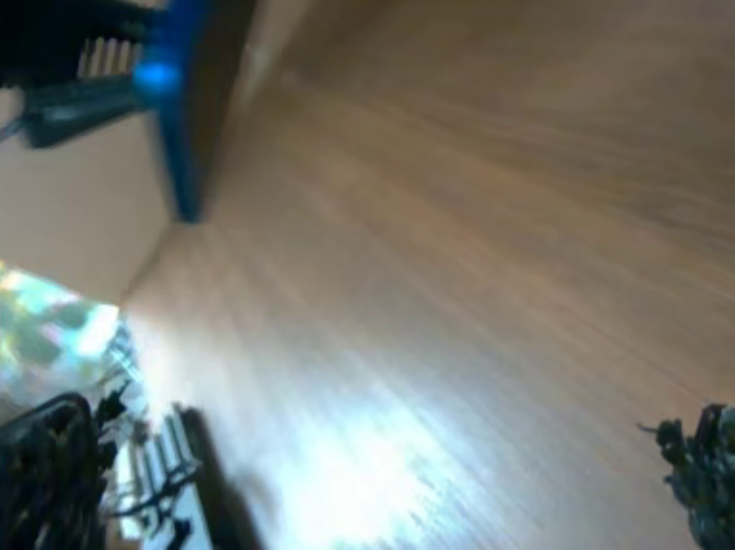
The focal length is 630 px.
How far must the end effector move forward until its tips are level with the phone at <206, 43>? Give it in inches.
3.4 in
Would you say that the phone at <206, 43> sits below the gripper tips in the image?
no
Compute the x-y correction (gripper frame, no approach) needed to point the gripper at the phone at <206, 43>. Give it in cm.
4.9 cm to the left; 4.3 cm up
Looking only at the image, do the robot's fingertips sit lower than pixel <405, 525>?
no
